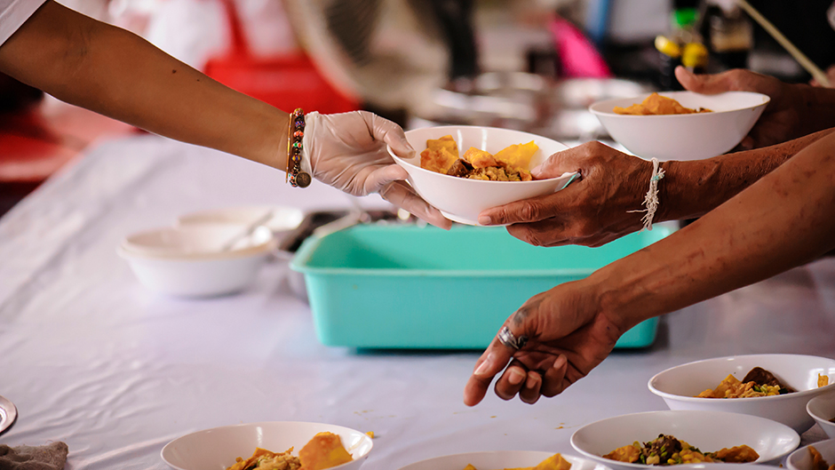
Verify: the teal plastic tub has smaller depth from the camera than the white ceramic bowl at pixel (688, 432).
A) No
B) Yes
A)
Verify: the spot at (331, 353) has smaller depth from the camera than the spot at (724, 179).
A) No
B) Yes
A)
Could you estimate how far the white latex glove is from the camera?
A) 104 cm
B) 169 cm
A)
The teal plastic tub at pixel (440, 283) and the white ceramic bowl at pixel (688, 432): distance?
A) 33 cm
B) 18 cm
A)
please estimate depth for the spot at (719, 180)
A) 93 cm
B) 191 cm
A)
